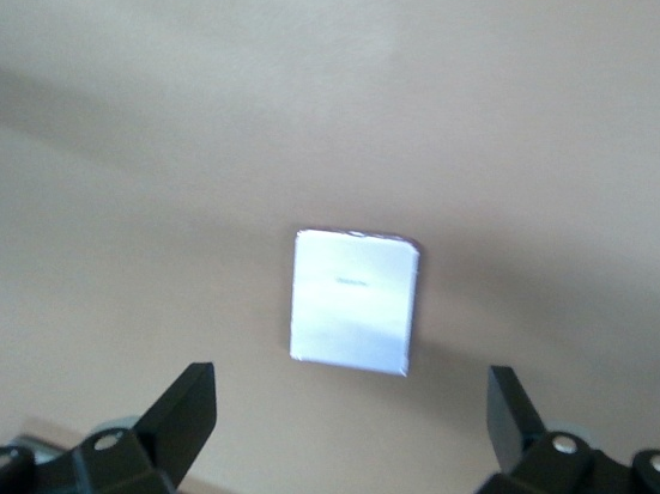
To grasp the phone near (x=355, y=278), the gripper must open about 75 mm.
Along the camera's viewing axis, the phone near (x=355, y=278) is 282 mm out.
